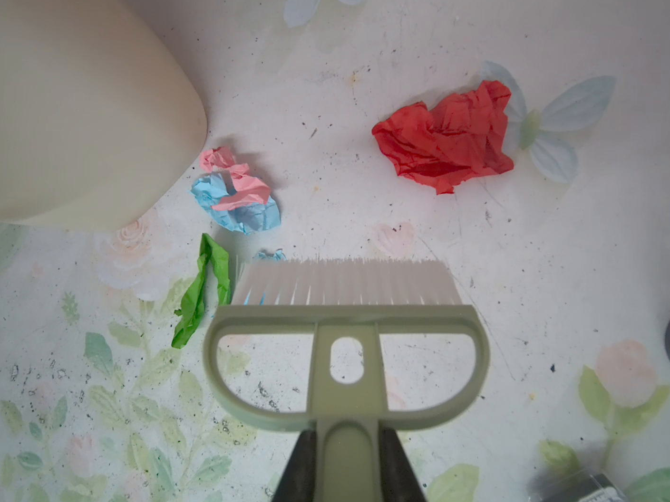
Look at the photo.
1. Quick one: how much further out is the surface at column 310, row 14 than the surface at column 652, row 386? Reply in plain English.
Relative to the camera, the surface at column 310, row 14 is deeper than the surface at column 652, row 386 by 10.1 centimeters.
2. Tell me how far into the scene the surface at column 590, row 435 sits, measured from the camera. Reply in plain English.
From where the picture was taken, the surface at column 590, row 435 is about 22.9 centimeters away.
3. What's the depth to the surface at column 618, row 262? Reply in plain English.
The distance between the lens and the surface at column 618, row 262 is 23.6 centimeters.
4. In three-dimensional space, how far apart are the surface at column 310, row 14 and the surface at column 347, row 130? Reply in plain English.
The Euclidean distance from the surface at column 310, row 14 to the surface at column 347, row 130 measures 11.8 centimeters.
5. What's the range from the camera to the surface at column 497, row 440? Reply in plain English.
Along the camera's viewing axis, the surface at column 497, row 440 is 24.5 centimeters out.
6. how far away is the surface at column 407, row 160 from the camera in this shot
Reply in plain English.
In camera coordinates, the surface at column 407, row 160 has a depth of 27.9 centimeters.
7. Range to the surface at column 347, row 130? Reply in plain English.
The camera depth at the surface at column 347, row 130 is 30.3 centimeters.
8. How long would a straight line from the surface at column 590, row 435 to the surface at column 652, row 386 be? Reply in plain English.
distance from the surface at column 590, row 435 to the surface at column 652, row 386 is roughly 5.5 centimeters
